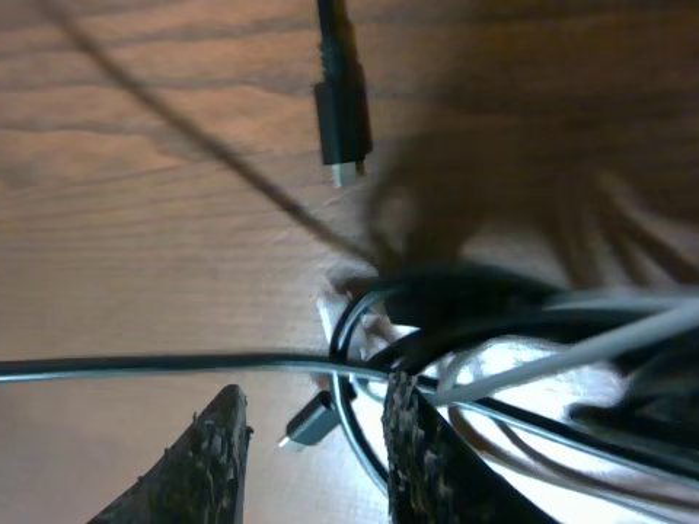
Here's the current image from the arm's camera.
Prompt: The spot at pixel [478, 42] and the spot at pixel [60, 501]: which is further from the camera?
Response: That's the spot at pixel [60, 501].

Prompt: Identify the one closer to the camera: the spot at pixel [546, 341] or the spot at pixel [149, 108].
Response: The spot at pixel [546, 341] is nearer.

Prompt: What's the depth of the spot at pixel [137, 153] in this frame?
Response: Estimated at 151 millimetres.

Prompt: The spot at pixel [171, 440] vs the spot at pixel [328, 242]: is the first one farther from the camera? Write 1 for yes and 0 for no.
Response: 1

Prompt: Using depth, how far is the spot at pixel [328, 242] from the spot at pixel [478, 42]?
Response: The distance is about 63 millimetres.

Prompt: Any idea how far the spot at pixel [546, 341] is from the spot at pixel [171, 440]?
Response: It comes to 143 millimetres.

